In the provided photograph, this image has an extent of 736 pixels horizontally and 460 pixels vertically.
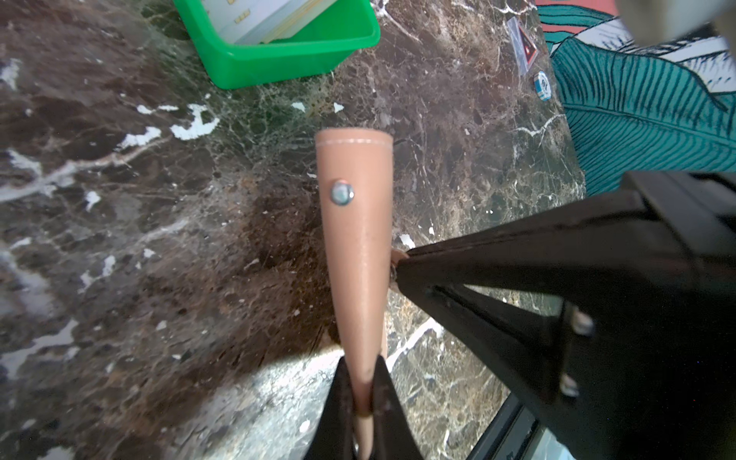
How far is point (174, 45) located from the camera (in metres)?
0.123

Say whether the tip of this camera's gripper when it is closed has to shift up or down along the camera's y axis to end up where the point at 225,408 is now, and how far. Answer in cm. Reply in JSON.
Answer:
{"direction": "down", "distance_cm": 2.6}

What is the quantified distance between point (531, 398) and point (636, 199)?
0.066 meters

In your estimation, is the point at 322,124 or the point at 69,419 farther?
the point at 322,124

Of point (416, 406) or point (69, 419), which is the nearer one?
point (69, 419)

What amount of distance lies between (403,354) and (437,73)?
0.229 m

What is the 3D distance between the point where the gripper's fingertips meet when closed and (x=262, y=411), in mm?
62

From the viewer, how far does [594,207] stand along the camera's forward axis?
0.080 metres

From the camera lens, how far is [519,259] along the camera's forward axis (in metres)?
0.075

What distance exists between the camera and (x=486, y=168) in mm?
269

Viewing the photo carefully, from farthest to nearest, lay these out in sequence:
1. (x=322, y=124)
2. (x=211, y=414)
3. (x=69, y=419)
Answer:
(x=322, y=124), (x=211, y=414), (x=69, y=419)

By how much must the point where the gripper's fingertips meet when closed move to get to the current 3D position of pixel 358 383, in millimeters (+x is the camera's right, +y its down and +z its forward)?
(0, -7, -20)

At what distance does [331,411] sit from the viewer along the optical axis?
6.8cm

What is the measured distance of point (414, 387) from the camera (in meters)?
0.174

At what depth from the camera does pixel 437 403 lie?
7.24 inches

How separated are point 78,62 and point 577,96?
0.663 metres

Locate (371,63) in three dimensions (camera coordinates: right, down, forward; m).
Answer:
(0.008, -0.113, 0.196)

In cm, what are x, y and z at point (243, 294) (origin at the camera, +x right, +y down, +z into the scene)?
(-5.6, 3.3, 12.5)

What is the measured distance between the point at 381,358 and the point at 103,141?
0.134 metres

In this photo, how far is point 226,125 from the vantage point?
13.1 centimetres

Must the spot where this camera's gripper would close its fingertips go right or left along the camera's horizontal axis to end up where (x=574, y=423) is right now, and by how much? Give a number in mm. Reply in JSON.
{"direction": "right", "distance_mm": 64}

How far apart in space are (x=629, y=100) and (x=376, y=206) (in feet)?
1.984

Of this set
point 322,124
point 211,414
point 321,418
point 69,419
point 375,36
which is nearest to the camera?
point 321,418

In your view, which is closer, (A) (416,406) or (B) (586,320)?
(B) (586,320)

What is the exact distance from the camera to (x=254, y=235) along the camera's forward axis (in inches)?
5.15

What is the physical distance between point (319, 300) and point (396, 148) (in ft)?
0.392

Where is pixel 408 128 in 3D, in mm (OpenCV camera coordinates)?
(39, -71, 208)
